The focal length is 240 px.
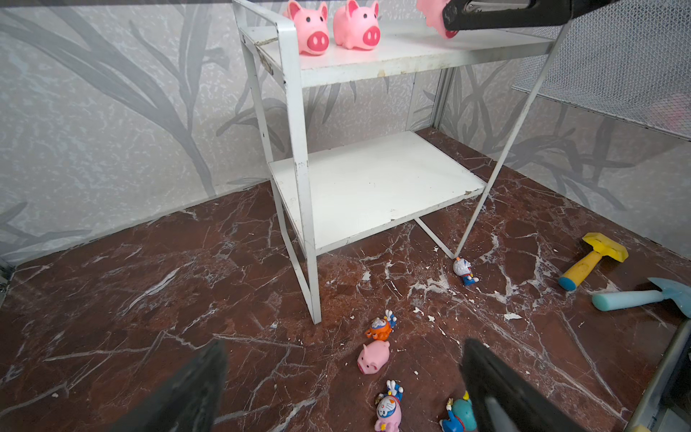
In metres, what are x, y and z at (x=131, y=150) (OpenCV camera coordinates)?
(-0.431, -0.122, 0.491)

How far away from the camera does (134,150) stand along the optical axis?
0.492m

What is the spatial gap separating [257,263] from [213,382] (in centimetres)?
39.9

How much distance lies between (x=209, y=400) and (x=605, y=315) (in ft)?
1.892

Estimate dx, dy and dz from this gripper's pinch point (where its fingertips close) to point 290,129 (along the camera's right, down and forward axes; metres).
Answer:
(-0.039, -0.110, 0.085)

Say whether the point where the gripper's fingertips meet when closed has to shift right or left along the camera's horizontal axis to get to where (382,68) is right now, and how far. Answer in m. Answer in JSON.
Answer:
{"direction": "right", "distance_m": 0.030}

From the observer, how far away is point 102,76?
41.5 cm

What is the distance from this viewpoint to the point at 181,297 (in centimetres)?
41.4

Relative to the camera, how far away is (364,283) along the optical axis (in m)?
0.437

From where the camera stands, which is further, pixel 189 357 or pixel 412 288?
pixel 412 288

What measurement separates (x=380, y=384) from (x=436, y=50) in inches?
14.53

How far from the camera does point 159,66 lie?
1.472 feet

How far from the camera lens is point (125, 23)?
15.68 inches

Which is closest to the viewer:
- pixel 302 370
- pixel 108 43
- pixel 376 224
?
pixel 376 224

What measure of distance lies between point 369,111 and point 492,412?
78.0cm

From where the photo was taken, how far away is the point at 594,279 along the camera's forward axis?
445mm

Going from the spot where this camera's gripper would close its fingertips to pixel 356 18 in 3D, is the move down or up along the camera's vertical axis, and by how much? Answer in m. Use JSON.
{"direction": "up", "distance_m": 0.196}

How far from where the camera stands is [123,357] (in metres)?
0.348

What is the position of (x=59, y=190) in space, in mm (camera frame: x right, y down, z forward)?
(-544, -44, 462)

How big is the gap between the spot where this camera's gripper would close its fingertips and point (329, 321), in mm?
313

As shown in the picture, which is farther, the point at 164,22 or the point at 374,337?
the point at 164,22

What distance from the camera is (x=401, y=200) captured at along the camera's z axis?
0.339 meters

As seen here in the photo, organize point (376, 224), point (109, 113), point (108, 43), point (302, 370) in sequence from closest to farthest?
point (376, 224) < point (302, 370) < point (108, 43) < point (109, 113)

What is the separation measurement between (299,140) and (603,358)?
1.670 ft

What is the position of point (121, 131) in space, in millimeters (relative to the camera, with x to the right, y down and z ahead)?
(-430, -151, 468)

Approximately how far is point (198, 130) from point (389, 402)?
1.947 feet

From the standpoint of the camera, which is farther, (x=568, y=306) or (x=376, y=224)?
(x=568, y=306)
